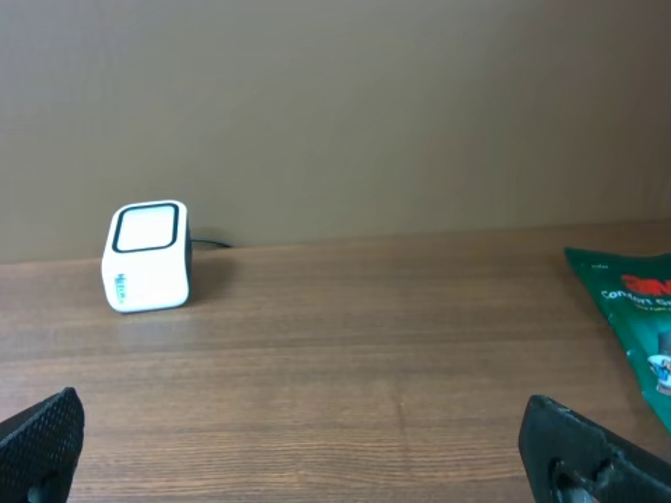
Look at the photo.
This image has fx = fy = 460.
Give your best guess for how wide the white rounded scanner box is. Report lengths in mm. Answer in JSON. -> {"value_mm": 95}
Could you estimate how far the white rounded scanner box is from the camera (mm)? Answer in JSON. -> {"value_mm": 489}
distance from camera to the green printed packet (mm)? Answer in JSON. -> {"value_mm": 441}
